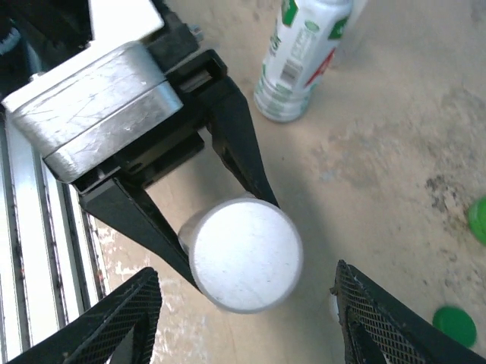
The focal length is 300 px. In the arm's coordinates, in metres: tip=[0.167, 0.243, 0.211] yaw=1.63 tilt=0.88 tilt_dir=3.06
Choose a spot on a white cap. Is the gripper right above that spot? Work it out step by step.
White cap: pixel (244, 255)
Spot straight below the gripper: (247, 281)
Gap right in the image ≈ -0.001 m
Gap up in the image ≈ 0.009 m
Image right, in the arm's axes = (cos(yaw), sin(yaw)) = (cos(1.63), sin(1.63)) = (-0.059, 0.998)
Image up, in the arm's axes = (-sin(yaw), cos(yaw)) = (-0.998, -0.059)
Move = gap right · image right + gap up · image up = -0.001 · (-0.059, 0.998) + 0.009 · (-0.998, -0.059) = (-0.009, -0.002) m
Target = tip + move = (0.167, 0.243) + (-0.009, -0.002) = (0.158, 0.241) m
Length of the move = √((-0.009)² + (-0.002)²) = 0.009 m
Lined up (within 0.02 m)? 0.009 < 0.02, so yes
